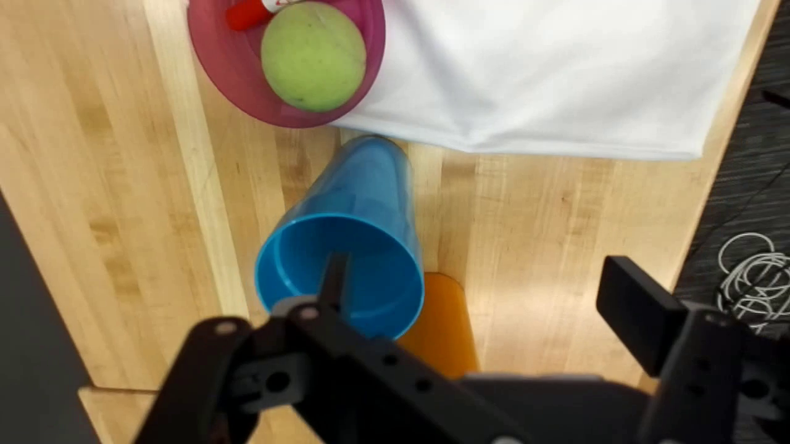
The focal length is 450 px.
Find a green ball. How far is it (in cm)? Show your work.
Position in the image: (313, 54)
Edges: (261, 57), (365, 57)
Apparent size = 365 − 261 = 104 px
Physical size ≈ 6.1 cm
Depth = focal length × physical size / apparent size = 450 × 6.1 / 104 = 26.4 cm
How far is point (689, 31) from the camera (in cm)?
29.6
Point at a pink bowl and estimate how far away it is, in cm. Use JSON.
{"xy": [226, 48], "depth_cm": 29.4}
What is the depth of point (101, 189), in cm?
38.1
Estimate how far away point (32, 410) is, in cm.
46.7
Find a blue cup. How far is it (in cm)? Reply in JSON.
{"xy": [352, 216], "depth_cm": 21.1}
